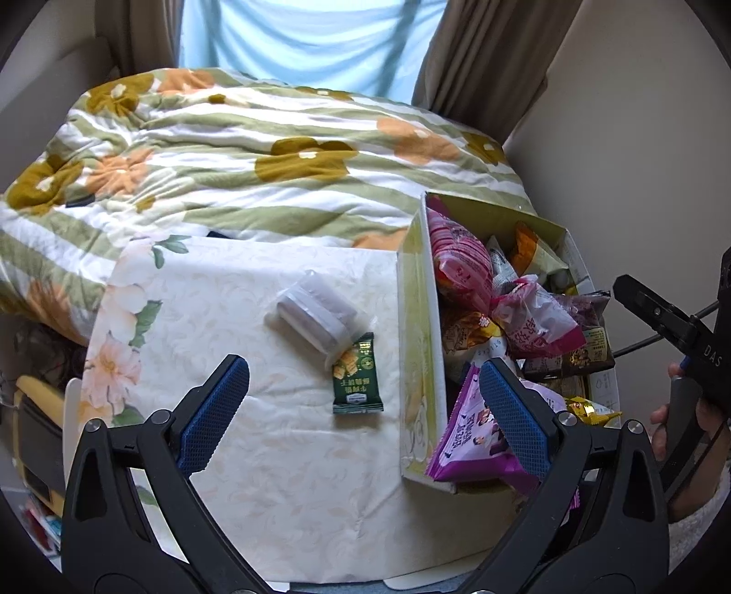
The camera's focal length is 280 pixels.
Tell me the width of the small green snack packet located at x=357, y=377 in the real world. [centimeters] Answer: Roughly 4.8cm
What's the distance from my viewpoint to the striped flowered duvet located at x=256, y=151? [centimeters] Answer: Roughly 72.2cm
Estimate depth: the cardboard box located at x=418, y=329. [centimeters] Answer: Roughly 26.5cm
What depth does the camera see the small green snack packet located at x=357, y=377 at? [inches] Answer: Roughly 11.7in
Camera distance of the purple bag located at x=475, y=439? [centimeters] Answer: Roughly 15.2cm
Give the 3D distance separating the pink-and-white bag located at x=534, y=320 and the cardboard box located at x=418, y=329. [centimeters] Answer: Roughly 11.9cm
